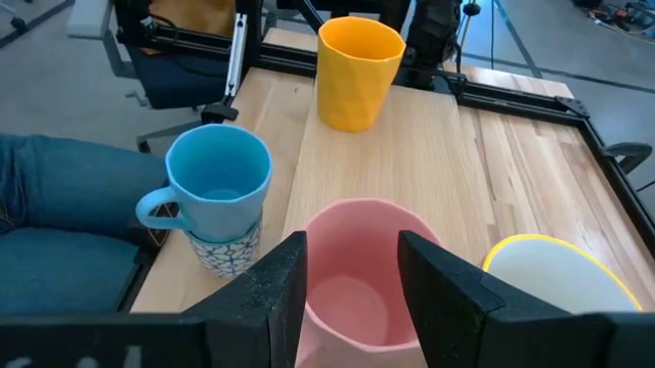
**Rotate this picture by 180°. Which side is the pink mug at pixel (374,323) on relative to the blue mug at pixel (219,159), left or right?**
left

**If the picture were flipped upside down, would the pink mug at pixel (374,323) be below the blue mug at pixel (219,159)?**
no

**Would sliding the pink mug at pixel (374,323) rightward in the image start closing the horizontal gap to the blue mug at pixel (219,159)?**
no

